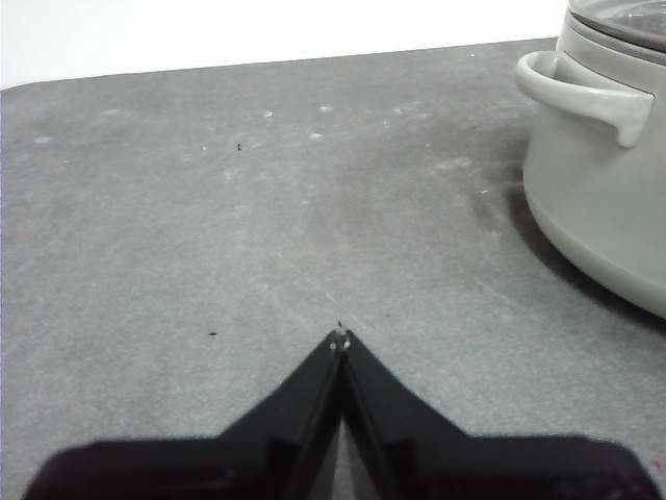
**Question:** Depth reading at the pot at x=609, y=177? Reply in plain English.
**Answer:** Around 22.9 centimeters.

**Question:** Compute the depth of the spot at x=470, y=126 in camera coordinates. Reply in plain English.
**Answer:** Somewhere near 46.9 centimeters.

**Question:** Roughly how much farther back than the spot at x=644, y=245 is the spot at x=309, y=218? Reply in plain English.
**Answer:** About 12.7 centimeters.

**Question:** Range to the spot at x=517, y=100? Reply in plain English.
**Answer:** 51.5 centimeters or so.

